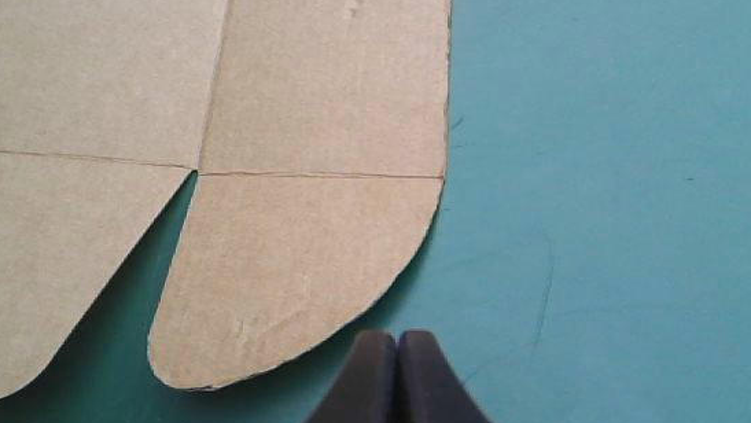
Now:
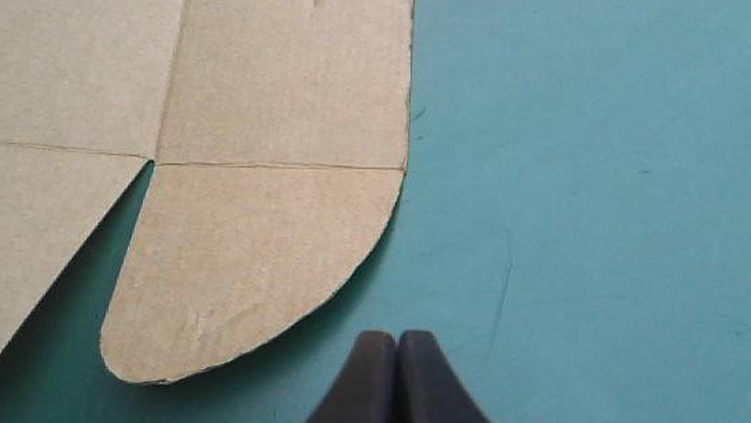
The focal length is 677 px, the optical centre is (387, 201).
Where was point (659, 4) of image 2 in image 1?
[701, 10]
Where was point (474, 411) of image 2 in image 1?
on the gripper
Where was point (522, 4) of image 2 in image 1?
[561, 12]
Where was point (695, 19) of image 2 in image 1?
[738, 25]
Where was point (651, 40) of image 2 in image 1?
[693, 46]
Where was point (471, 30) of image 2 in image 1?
[510, 39]
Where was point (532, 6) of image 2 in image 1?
[571, 13]
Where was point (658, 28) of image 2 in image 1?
[700, 33]
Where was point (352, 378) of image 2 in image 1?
on the gripper
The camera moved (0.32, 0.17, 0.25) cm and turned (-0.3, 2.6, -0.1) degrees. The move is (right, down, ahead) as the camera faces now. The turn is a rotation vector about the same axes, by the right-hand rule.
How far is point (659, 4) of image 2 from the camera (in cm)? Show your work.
Match in image 1: (701, 10)
Lens distortion: small
With the camera's turn undone = (701, 10) rotated by (0.3, -2.6, 0.1) degrees = (665, 10)
Disparity in x = 665 - 659 = 6 px, too small to triangulate
Estimated depth ≈ 27.3 cm
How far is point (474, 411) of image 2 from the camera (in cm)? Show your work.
Match in image 1: it moves with the camera, so can't triangulate
Estimated depth ≈ 9.1 cm
